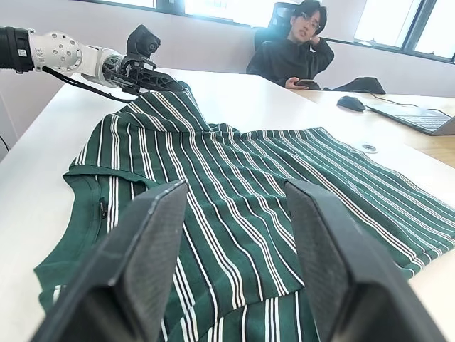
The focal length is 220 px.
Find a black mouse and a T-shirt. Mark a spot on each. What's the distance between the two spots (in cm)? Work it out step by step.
Black mouse: at (350, 102), depth ≈ 75.0 cm
T-shirt: at (237, 290), depth ≈ 15.5 cm
Gap across the image ≈ 53.5 cm
Depth gap = 75.0 - 15.5 = 59.5 cm
Total distance = √(gap across the image² + depth gap²) = √(53.5² + 59.5²) = 80.0 cm
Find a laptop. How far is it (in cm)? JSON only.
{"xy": [431, 122], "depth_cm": 67.2}
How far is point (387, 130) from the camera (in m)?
0.601
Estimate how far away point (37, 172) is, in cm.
26.7
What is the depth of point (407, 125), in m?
0.656
